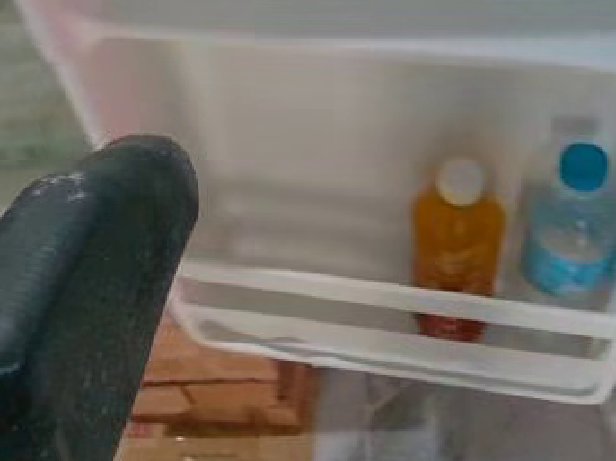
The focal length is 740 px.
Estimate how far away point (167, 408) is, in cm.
78.8
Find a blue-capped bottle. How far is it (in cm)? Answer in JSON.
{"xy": [575, 225], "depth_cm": 49.1}
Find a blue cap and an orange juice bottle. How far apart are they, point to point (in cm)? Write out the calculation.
Blue cap: pixel (582, 165), depth: about 46.8 cm
Orange juice bottle: pixel (460, 221), depth: about 50.2 cm
Difference in the image plane: about 8.4 cm
Depth difference = 50.2 - 46.8 = 3.4 cm
Total distance = sqrt(difference in the image plane^2 + depth difference^2) = sqrt(8.4^2 + 3.4^2) = 9.1 cm
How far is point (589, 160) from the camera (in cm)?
46.6
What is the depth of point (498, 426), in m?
0.816
